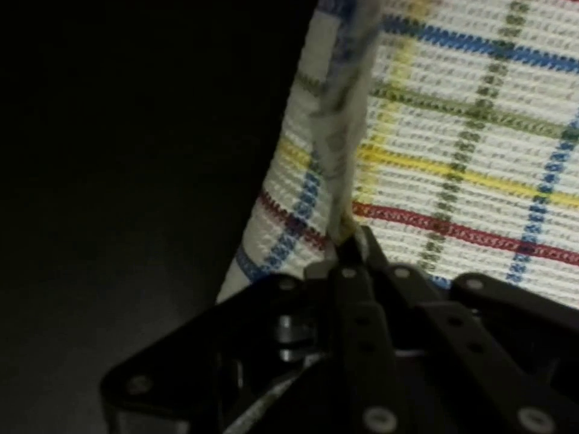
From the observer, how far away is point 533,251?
0.22 meters

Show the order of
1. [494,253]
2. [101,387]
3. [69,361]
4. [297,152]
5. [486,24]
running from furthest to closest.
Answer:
[69,361] → [494,253] → [486,24] → [297,152] → [101,387]

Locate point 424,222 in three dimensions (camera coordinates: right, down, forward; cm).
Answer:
(6.6, 0.3, 21.9)

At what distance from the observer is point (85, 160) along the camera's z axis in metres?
0.22

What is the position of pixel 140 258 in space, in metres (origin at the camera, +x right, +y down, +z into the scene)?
(-0.079, 0.022, 0.231)

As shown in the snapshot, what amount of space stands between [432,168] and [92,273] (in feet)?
0.60

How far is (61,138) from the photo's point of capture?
21.9cm

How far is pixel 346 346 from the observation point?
0.296 ft

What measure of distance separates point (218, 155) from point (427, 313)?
0.465ft

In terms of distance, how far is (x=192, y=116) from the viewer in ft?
0.70

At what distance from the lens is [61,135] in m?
0.22

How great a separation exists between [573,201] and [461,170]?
0.182ft

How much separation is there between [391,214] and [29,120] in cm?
18.6

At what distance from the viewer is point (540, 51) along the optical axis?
0.657 ft

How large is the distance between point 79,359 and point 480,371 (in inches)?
9.13

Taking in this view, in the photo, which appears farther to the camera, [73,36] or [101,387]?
[73,36]

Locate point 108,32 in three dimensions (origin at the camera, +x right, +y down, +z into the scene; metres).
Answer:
(-0.086, -0.088, 0.207)

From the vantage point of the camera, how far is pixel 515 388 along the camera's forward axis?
77mm

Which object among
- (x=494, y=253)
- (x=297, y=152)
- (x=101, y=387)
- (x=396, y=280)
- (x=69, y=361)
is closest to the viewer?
(x=101, y=387)

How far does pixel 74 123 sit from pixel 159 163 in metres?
0.05

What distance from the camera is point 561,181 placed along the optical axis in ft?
0.70

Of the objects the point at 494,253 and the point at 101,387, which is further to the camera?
the point at 494,253
